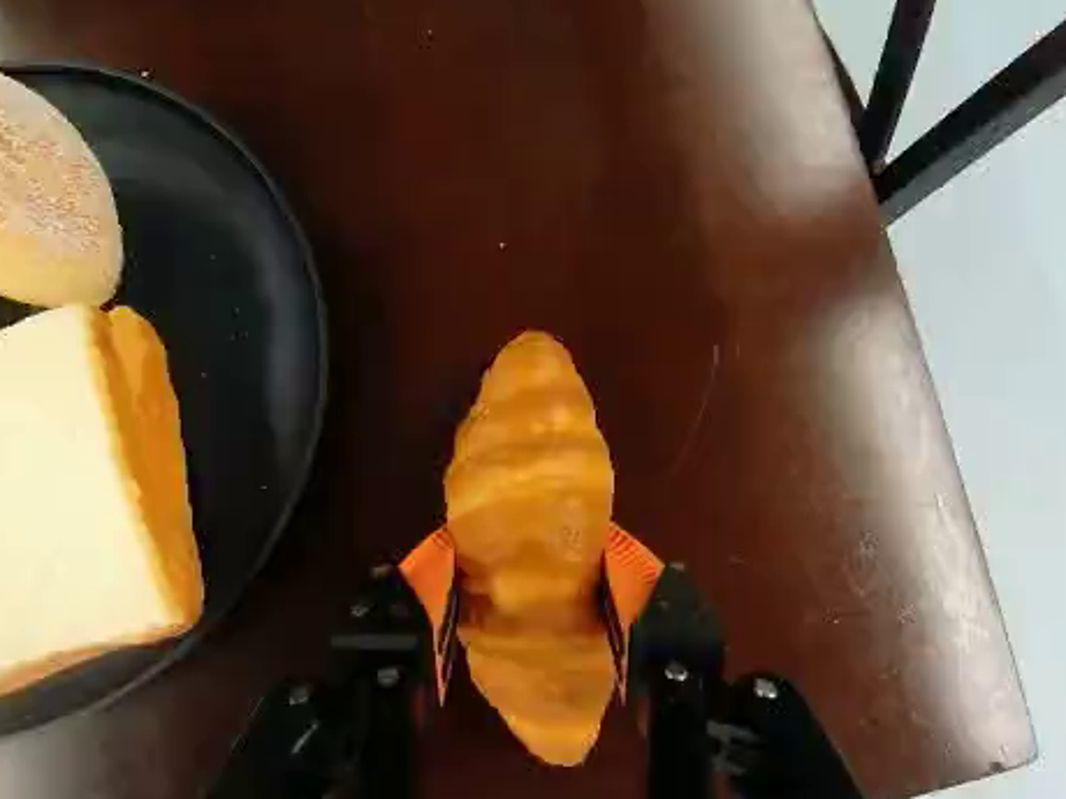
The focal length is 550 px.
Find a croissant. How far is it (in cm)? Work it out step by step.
Location: (531, 482)
Endpoints: (529, 332), (529, 749)
Apparent size = 749 - 332 = 417 px
Actual size: about 13.8 cm
Distance from the camera = focal length * actual size / apparent size = 550 * 13.8 / 417 = 18.2 cm
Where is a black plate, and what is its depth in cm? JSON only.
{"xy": [221, 274], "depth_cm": 21.7}
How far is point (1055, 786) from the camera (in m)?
0.895
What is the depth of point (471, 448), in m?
0.185
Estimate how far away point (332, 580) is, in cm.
20.8
